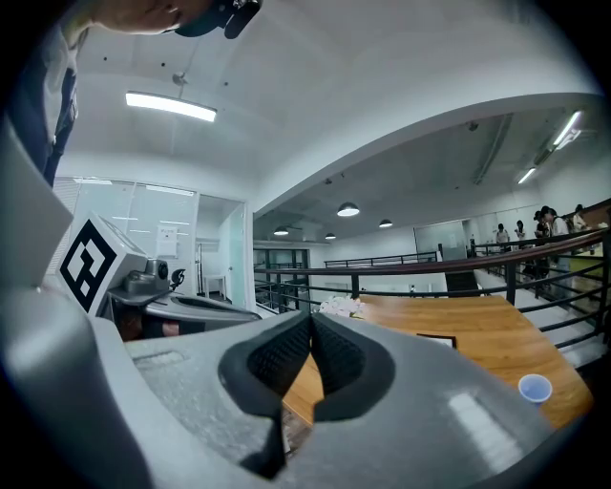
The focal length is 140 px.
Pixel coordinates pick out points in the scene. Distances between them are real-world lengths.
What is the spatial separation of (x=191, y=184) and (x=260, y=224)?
3182mm

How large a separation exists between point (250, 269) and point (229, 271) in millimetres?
1014

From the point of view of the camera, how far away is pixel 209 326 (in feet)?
0.317

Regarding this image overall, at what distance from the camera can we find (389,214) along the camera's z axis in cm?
530.0

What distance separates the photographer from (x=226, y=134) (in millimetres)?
2048

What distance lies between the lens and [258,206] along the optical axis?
2.765m

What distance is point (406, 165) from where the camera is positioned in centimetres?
311.4

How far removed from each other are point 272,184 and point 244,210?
31.47 inches

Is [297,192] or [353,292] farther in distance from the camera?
[297,192]

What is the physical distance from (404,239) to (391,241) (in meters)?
0.510

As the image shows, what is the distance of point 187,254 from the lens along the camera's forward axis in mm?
1958

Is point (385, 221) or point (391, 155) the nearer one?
point (391, 155)

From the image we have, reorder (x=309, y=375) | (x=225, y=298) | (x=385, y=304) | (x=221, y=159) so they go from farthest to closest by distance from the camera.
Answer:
(x=225, y=298) > (x=221, y=159) > (x=385, y=304) > (x=309, y=375)

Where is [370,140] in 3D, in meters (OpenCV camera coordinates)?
(0.608, -0.975, 1.181)

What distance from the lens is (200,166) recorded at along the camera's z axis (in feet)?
7.125

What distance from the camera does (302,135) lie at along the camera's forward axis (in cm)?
195.7

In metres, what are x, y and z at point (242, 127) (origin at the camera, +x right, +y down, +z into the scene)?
(-1.147, -1.962, 1.994)
